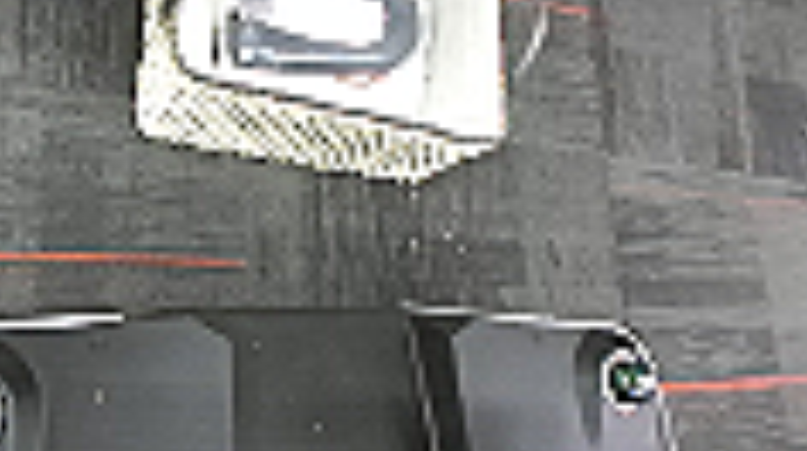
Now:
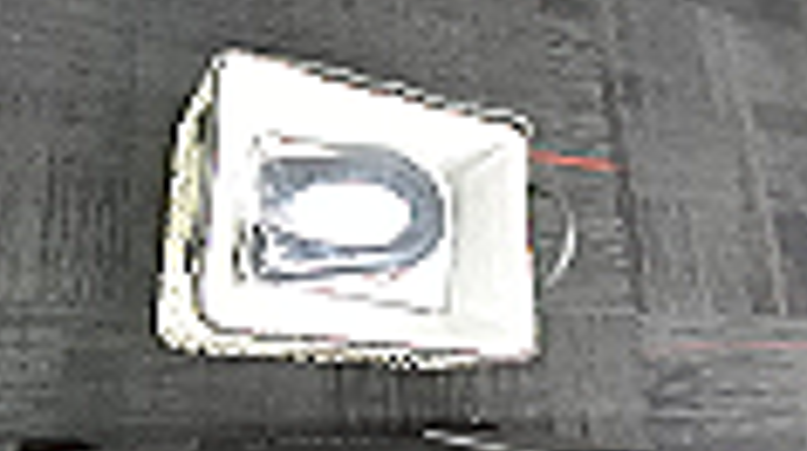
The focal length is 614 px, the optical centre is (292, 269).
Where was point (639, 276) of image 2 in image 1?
[611, 120]
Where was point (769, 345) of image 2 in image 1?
[734, 197]
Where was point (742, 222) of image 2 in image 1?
[713, 80]
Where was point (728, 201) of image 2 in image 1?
[701, 59]
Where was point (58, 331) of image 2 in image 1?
[37, 112]
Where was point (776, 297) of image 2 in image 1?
[742, 155]
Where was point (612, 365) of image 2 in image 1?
[581, 200]
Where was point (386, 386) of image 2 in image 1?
[360, 196]
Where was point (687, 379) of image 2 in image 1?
[653, 219]
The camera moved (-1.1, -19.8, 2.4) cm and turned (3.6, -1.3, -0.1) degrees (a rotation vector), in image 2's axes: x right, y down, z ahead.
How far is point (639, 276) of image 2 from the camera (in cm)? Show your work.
Same point in image 1: (611, 120)
Lens distortion: small
Without the rotation = (611, 120) rotated by (-3.6, 1.3, 0.1) degrees = (625, 159)
Disparity in y = 159 - 276 = -117 px
Pixels from centre = 159 - 269 = -110 px
Depth = (focal length · move down - pixels from centre · move ahead) / disparity = (614 · (-19.8) - (-110) · 2.4) / (-117) = (-12157.2 - (-264)) / (-117) = -11893.2 / (-117) = 101.7 cm
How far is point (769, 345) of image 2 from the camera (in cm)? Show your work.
Same point in image 1: (734, 197)
Lens distortion: small
Without the rotation = (734, 197) rotated by (-3.6, 1.3, 0.1) degrees = (753, 236)
Disparity in y = 236 - 345 = -109 px
Pixels from centre = 236 - 269 = -33 px
Depth = (focal length · move down - pixels from centre · move ahead) / disparity = (614 · (-19.8) - (-33) · 2.4) / (-109) = (-12157.2 - (-79.2)) / (-109) = -12078 / (-109) = 110.8 cm
